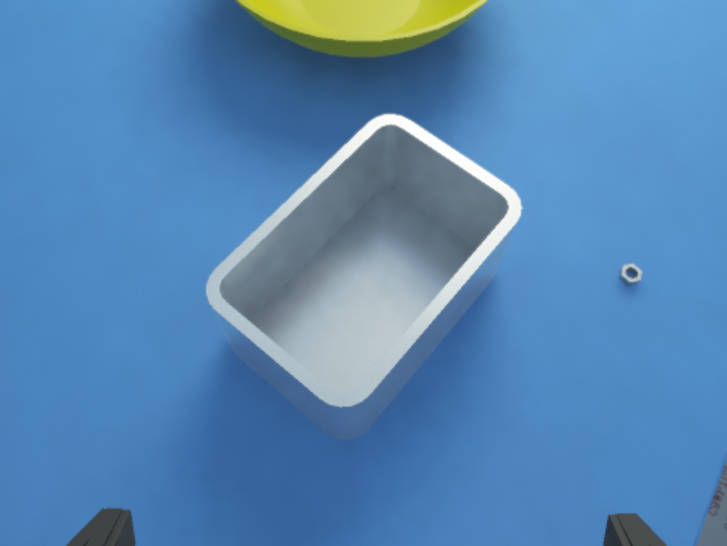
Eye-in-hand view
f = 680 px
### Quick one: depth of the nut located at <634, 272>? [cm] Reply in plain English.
Its depth is about 34.8cm.

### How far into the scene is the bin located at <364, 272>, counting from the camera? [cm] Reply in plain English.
The depth is 34.6cm.

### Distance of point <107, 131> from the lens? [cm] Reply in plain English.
38.6cm.

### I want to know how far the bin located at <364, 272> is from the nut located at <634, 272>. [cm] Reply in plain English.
It's about 13.9cm.

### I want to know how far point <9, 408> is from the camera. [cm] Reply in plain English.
It's roughly 31.7cm from the lens.

